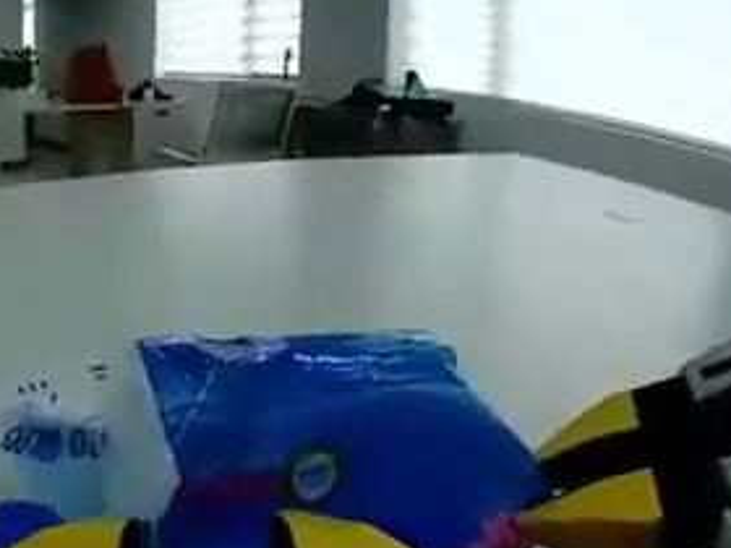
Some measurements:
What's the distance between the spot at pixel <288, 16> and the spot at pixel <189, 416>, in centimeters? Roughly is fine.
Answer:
Close to 327 cm.
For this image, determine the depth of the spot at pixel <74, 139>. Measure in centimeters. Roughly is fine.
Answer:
Somewhere near 295 cm.
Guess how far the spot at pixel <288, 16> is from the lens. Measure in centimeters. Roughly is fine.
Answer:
The depth is 300 cm.
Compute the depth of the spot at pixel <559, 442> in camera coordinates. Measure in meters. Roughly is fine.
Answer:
Somewhere near 0.19 m.
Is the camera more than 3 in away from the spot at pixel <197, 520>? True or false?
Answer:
True.
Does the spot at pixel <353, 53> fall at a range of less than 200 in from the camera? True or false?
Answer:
True.
